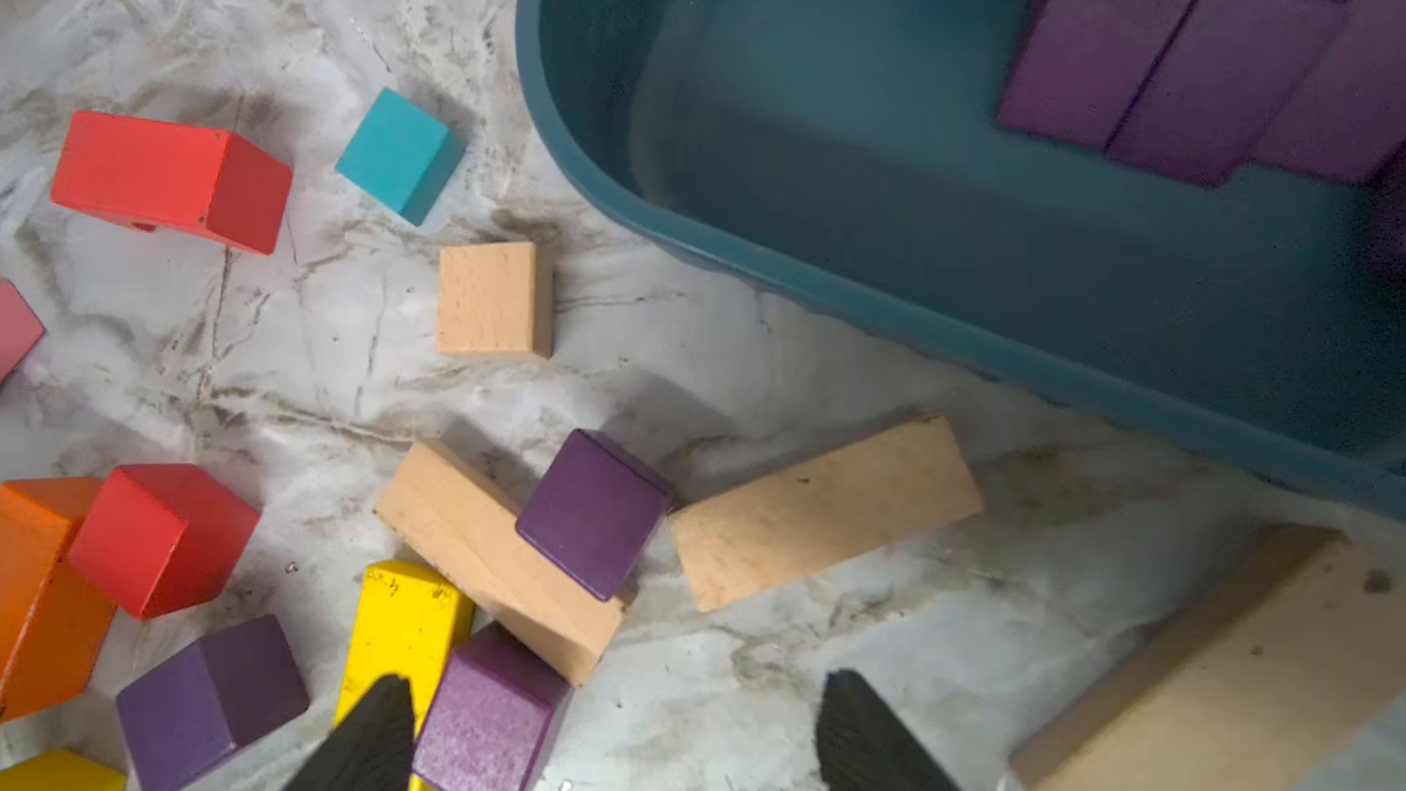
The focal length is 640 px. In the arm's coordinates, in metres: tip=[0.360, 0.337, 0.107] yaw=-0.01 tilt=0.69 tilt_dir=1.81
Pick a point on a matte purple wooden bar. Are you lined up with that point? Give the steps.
Matte purple wooden bar: pixel (1262, 27)
Where the gripper would land if lowered vertically: (684, 604)
Error right in the picture ≈ 0.139 m
Error up in the picture ≈ 0.128 m
Picture right, in the arm's axes = (cos(yaw), sin(yaw)) = (cos(-0.01), sin(-0.01)) = (1.000, -0.010)
Picture up, in the arm's axes = (-sin(yaw), cos(yaw)) = (0.010, 1.000)
Move = error right × picture right + error up × picture up = 0.139 × (1.000, -0.010) + 0.128 × (0.010, 1.000) = (0.140, 0.127) m
Target = tip + move = (0.360, 0.337) + (0.140, 0.127) = (0.500, 0.464) m
Length of the move = √(0.140² + 0.127²) = 0.189 m
Lined up (within 0.02 m)? 0.189 ≥ 0.02, so no
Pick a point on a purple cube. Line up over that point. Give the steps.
Purple cube: pixel (223, 693)
Where the gripper would land if lowered vertically: (684, 604)
Error right in the picture ≈ -0.121 m
Error up in the picture ≈ -0.022 m
Picture right, in the arm's axes = (cos(yaw), sin(yaw)) = (cos(-0.01), sin(-0.01)) = (1.000, -0.010)
Picture up, in the arm's axes = (-sin(yaw), cos(yaw)) = (0.010, 1.000)
Move = error right × picture right + error up × picture up = -0.121 × (1.000, -0.010) + (-0.022) × (0.010, 1.000) = (-0.121, -0.021) m
Target = tip + move = (0.360, 0.337) + (-0.121, -0.021) = (0.239, 0.316) m
Length of the move = √((-0.121)² + (-0.021)²) = 0.123 m
Lined up already (within 0.02 m)? 0.123 ≥ 0.02, so no
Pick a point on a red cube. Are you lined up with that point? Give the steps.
Red cube: pixel (165, 534)
Where the gripper would land if lowered vertically: (684, 604)
Error right in the picture ≈ -0.141 m
Error up in the picture ≈ 0.017 m
Picture right, in the arm's axes = (cos(yaw), sin(yaw)) = (cos(-0.01), sin(-0.01)) = (1.000, -0.010)
Picture up, in the arm's axes = (-sin(yaw), cos(yaw)) = (0.010, 1.000)
Move = error right × picture right + error up × picture up = -0.141 × (1.000, -0.010) + 0.017 × (0.010, 1.000) = (-0.141, 0.018) m
Target = tip + move = (0.360, 0.337) + (-0.141, 0.018) = (0.219, 0.355) m
Length of the move = √((-0.141)² + 0.018²) = 0.142 m
Lined up (within 0.02 m)? 0.142 ≥ 0.02, so no
